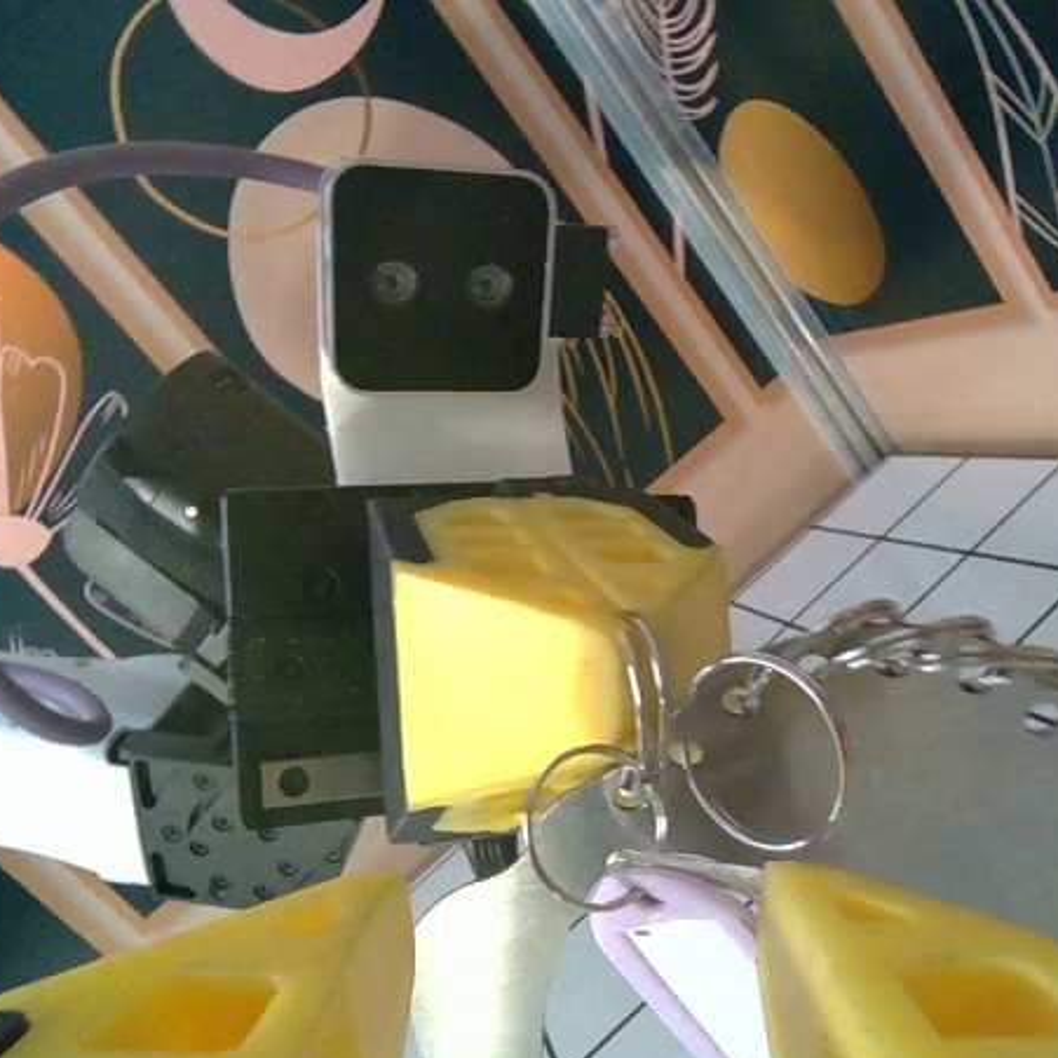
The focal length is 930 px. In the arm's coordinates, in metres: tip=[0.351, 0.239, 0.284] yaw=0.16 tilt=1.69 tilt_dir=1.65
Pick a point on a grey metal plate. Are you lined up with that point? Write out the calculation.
Grey metal plate: pixel (988, 777)
Where the gripper would land if it went straight down: below the picture
Gap right in the picture ~ 0.041 m
Gap up in the picture ~ 0.025 m
Picture right, in the arm's axes = (cos(yaw), sin(yaw)) = (cos(0.16), sin(0.16)) = (0.987, 0.159)
Picture up, in the arm's axes = (-sin(yaw), cos(yaw)) = (-0.159, 0.987)
Move = gap right * picture right + gap up * picture up = 0.041 * (0.987, 0.159) + 0.025 * (-0.159, 0.987) = (0.036, 0.031) m
Goal = tip + move = (0.351, 0.239) + (0.036, 0.031) = (0.387, 0.270) m
Distance to move = sqrt(0.036**2 + 0.031**2) = 0.048 m
Lined up (within 0.02 m)? 0.048 >= 0.02, so no
